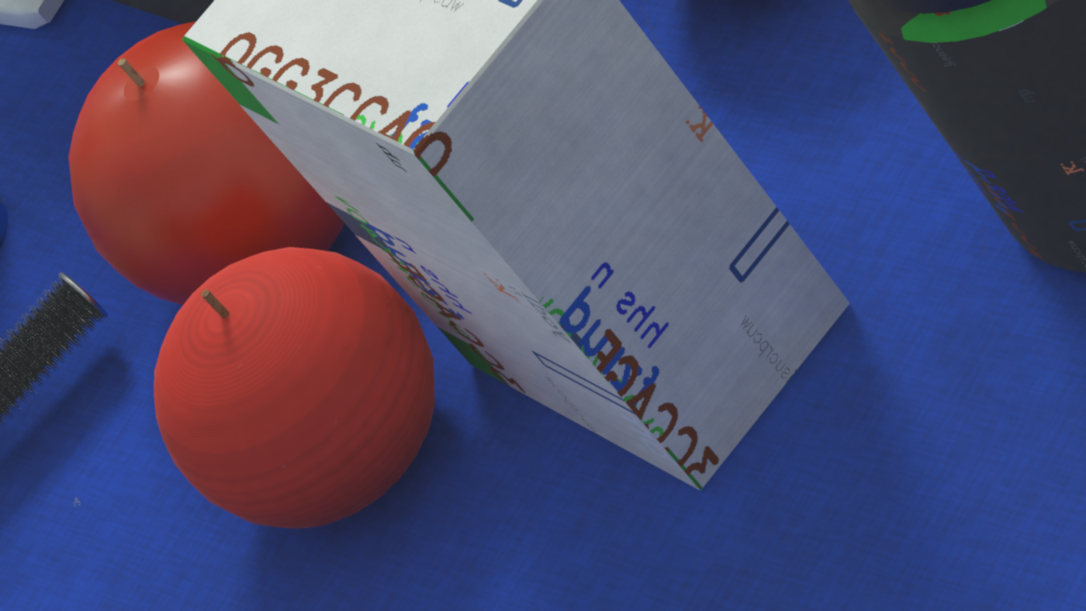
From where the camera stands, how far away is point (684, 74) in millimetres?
1159

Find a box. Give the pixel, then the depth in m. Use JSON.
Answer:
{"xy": [542, 204], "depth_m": 0.993}

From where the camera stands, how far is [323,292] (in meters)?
1.08

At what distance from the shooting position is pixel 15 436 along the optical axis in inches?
47.74

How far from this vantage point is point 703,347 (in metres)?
1.04

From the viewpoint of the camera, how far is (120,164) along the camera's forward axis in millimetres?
1145

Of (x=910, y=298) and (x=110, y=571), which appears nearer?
(x=910, y=298)

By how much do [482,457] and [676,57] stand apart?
0.14 metres

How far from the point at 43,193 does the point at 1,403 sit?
0.331ft

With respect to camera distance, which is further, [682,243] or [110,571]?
[110,571]

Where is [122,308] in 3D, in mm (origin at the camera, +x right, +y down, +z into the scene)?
(-126, 1, 1222)

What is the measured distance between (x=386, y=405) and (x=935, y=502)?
0.506 feet

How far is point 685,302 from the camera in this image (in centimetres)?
103.5

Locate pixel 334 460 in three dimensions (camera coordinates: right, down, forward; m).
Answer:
(-0.055, 0.041, 1.078)

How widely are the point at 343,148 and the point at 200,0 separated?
25.9 cm

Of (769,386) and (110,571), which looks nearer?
(769,386)

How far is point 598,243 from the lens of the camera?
100.9cm

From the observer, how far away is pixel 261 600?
3.675 ft
